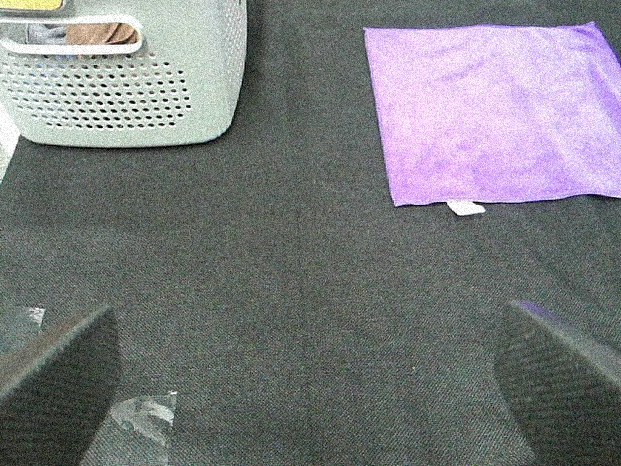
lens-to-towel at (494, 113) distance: 0.464 m
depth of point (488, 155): 0.430 m
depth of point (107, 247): 0.363 m
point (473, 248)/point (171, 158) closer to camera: point (473, 248)
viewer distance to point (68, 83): 0.375 m
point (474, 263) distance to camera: 0.358 m
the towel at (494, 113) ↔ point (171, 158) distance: 0.307 m
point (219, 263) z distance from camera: 0.355 m
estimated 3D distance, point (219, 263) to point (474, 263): 0.190 m
